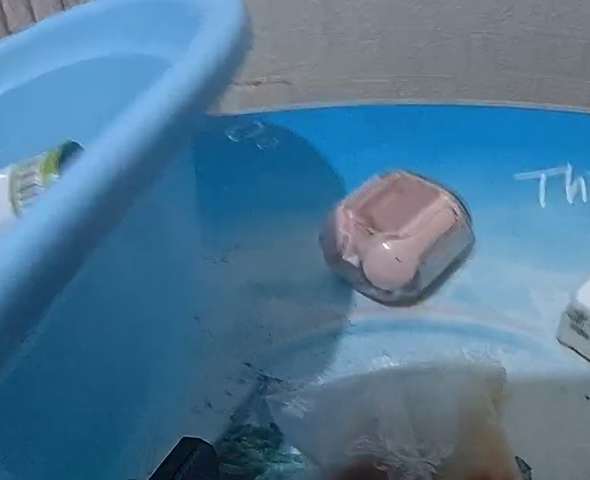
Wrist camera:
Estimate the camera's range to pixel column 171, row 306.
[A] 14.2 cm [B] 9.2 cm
A
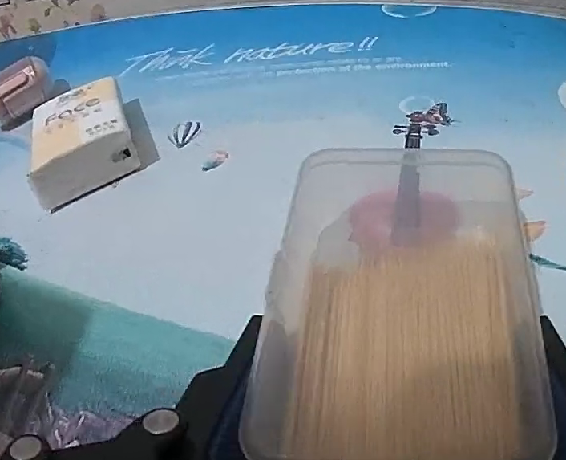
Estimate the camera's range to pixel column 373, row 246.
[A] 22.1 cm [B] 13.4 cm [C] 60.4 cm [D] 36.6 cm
B
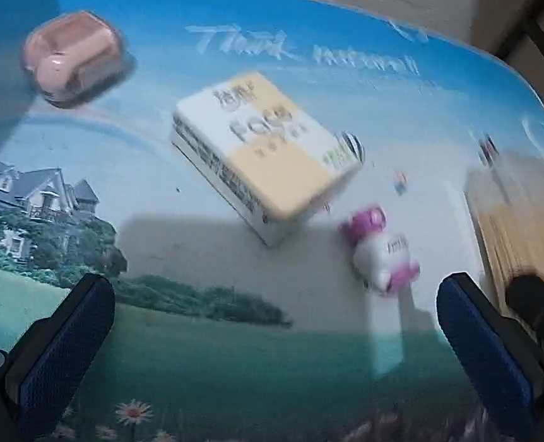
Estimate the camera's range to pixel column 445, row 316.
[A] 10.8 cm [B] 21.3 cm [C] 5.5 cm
A
